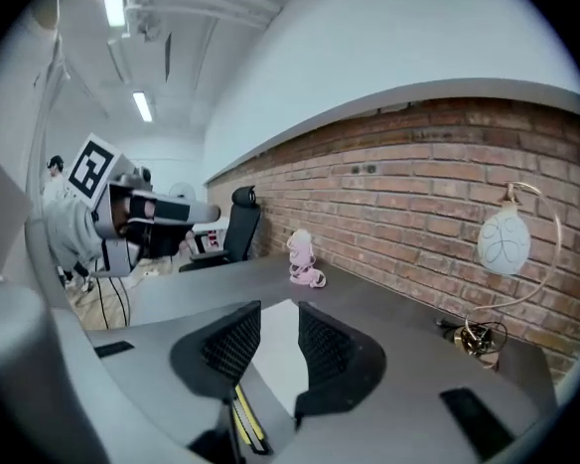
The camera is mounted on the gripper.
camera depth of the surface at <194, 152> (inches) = 128.1
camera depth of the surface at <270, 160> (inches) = 42.7
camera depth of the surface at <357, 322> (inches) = 14.2
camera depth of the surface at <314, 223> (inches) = 31.4
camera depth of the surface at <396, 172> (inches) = 17.7
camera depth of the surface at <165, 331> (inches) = 10.2
